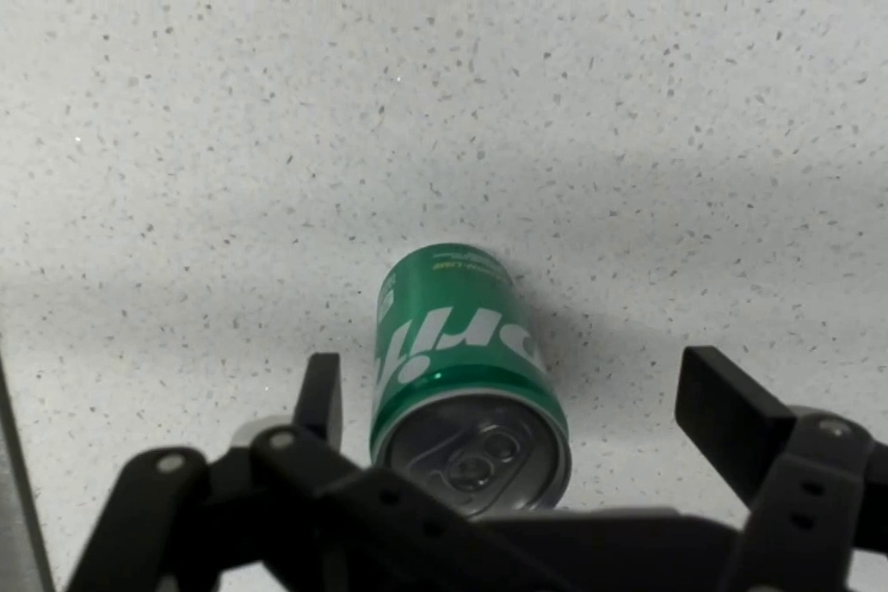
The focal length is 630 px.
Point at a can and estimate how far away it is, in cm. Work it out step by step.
Position in the image: (467, 428)
Edges: (374, 389), (545, 369)
Span in the image = sqrt((545 - 374)^2 + (389 - 369)^2) = 172 px
Actual span ≈ 4.9 cm
Depth = focal length * actual span / span in the image = 630 * 4.9 / 172 = 17.9 cm
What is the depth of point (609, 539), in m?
0.090
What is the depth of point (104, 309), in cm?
26.9
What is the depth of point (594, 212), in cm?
24.9
